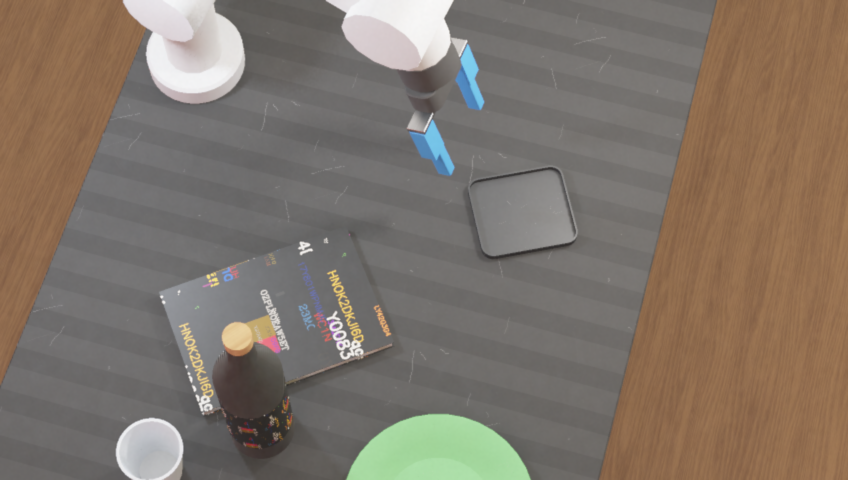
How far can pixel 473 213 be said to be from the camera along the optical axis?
2057 mm

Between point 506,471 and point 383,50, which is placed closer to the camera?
point 383,50

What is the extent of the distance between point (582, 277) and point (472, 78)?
0.919 ft

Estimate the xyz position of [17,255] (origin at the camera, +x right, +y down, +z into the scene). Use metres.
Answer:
(-0.690, 0.026, 2.823)

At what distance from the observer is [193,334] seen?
198.5 cm

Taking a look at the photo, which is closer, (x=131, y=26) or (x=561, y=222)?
(x=561, y=222)

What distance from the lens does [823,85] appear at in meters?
2.964

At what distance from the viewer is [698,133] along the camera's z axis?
9.591 feet

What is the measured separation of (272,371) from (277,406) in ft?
0.203

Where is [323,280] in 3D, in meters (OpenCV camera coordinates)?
(-0.122, 0.049, 2.015)

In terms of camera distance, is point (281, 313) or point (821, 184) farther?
point (821, 184)

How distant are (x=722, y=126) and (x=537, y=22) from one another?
0.842 meters

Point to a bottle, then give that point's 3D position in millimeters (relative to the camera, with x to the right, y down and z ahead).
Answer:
(253,394), at (-180, 163, 1755)

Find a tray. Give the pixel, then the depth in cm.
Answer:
(522, 212), 206.5 cm

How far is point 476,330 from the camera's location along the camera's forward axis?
78.88 inches

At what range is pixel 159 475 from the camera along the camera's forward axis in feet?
6.314

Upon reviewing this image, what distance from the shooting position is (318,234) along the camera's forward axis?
2.055 m

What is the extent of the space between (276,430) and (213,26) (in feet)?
1.701

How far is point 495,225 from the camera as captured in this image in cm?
205.7
